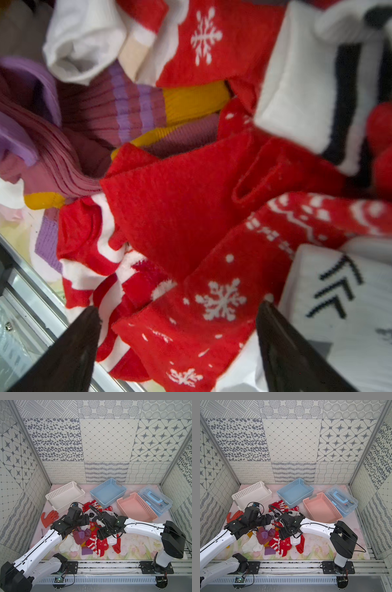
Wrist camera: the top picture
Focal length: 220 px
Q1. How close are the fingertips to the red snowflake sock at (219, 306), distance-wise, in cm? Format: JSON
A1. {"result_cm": 2.0}

